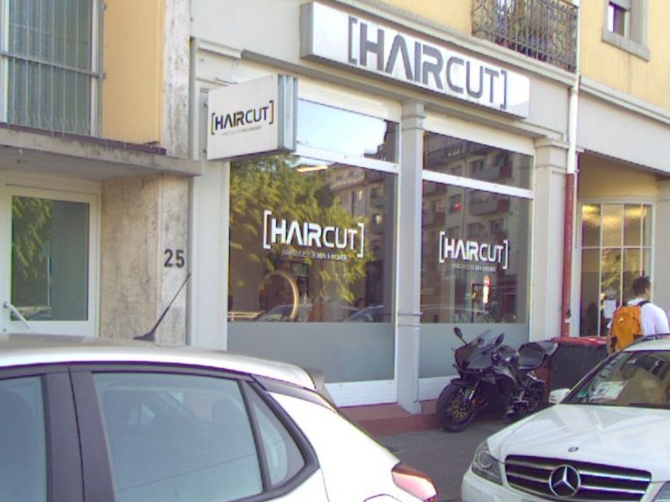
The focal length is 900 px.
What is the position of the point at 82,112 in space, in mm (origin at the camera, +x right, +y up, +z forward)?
(-2424, 1284, 8450)

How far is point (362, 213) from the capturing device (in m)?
10.4

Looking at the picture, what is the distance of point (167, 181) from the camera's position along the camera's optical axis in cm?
766

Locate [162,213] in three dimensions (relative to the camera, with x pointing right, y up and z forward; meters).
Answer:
(-1.49, 0.31, 7.62)

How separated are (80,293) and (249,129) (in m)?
2.32

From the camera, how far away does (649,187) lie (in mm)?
16317

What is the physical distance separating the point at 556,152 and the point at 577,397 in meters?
6.57

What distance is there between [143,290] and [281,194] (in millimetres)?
8481

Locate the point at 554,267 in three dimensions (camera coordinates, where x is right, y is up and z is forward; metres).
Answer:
(2.89, -0.24, 12.67)

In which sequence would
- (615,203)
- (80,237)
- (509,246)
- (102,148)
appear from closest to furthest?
(102,148), (80,237), (509,246), (615,203)

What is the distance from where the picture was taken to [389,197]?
1056 centimetres

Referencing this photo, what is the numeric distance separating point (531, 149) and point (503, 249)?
62.5 inches

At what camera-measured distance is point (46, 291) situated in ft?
28.9

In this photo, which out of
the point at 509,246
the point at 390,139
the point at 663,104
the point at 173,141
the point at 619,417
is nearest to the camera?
the point at 619,417

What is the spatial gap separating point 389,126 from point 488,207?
4.87 m

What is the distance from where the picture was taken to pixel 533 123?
485 inches

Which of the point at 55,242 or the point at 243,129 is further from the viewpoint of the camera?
the point at 55,242

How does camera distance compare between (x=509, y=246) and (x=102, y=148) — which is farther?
(x=509, y=246)

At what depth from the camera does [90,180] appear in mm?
8080

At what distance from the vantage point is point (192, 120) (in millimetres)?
7974

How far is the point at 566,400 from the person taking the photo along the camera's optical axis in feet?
21.6

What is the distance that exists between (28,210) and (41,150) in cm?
254

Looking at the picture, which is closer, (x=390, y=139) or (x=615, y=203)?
(x=390, y=139)
